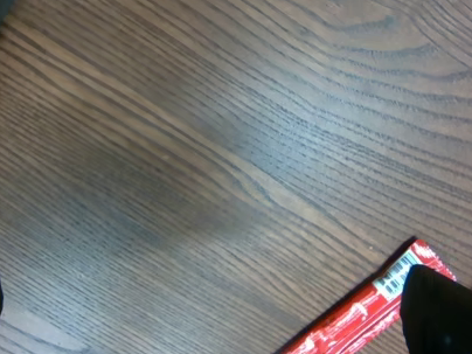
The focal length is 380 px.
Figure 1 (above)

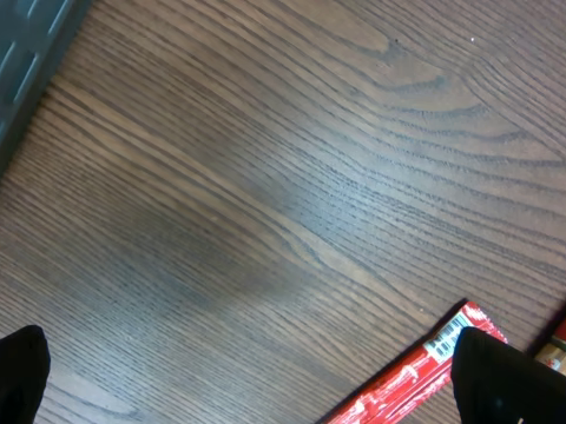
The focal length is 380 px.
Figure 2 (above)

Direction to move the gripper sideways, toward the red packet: right.
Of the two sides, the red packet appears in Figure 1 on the right.
